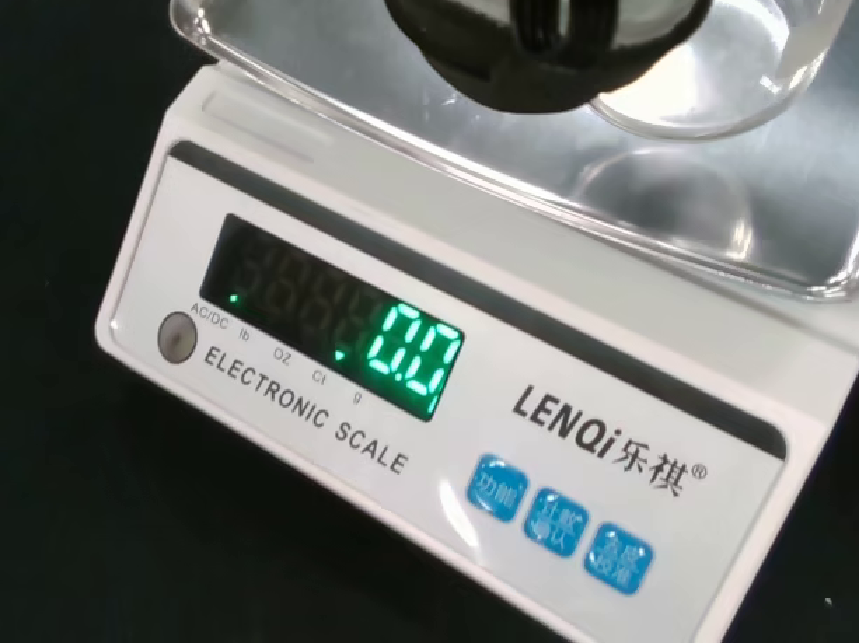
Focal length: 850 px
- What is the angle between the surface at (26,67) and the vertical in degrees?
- 90 degrees
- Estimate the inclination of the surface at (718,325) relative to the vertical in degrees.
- 82 degrees
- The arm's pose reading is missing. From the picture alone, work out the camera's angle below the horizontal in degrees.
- 66 degrees
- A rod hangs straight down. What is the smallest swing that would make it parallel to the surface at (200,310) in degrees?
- 61 degrees
